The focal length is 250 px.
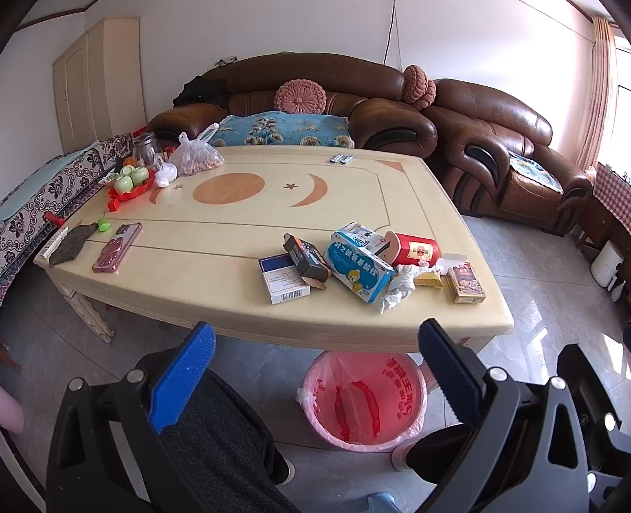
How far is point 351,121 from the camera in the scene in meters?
1.29

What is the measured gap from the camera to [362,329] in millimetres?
346

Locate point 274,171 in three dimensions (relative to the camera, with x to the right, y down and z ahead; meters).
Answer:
(-0.124, -0.257, 0.726)

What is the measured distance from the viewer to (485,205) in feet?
4.45

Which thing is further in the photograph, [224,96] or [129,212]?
[224,96]

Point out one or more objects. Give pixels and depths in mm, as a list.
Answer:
- desk [219,314]: 359 mm

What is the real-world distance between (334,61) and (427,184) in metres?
1.44

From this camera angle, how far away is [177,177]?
723 mm

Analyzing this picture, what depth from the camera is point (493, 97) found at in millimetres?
1341

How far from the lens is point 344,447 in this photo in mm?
353

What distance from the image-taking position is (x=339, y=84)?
1508mm

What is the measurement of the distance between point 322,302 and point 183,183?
0.60 meters

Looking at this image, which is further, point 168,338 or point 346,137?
point 346,137

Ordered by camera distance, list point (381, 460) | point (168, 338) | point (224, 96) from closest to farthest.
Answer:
point (381, 460), point (168, 338), point (224, 96)

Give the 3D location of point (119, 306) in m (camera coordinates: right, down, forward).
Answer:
(-0.409, 0.106, 0.397)

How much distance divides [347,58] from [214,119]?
1.09 meters

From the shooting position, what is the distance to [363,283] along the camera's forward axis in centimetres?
36.2

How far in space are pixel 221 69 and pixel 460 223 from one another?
2096mm
